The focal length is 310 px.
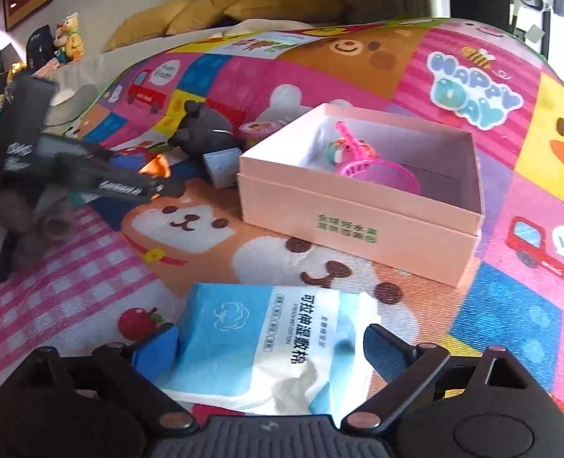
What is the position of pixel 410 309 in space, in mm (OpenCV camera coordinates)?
(91, 55, 205)

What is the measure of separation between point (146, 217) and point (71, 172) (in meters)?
0.12

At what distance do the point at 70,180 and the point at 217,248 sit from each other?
0.13 metres

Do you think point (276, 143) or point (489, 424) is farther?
point (276, 143)

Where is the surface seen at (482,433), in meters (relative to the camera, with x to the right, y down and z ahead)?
(0.040, 0.038, 0.043)

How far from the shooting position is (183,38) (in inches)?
39.21

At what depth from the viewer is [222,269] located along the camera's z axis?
24.4cm

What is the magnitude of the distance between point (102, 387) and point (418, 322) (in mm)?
192

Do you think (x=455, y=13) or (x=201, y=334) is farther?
(x=455, y=13)

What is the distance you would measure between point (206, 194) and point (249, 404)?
0.877 ft

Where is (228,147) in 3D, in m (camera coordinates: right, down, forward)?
(-0.068, -0.105, 0.395)

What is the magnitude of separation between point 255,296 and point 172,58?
0.64 m

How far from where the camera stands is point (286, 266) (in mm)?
244

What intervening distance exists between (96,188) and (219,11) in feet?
3.54

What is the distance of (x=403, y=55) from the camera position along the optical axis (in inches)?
15.22

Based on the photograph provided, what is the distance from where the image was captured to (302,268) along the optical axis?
24.3 cm

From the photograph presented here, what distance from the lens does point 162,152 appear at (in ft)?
1.50

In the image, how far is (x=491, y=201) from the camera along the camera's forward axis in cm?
32.1

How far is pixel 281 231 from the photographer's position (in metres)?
0.28

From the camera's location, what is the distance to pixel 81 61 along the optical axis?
118.9cm

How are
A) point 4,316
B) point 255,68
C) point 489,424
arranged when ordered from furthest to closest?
1. point 255,68
2. point 4,316
3. point 489,424

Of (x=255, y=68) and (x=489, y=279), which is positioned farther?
(x=255, y=68)

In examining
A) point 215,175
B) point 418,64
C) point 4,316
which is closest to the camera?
point 4,316
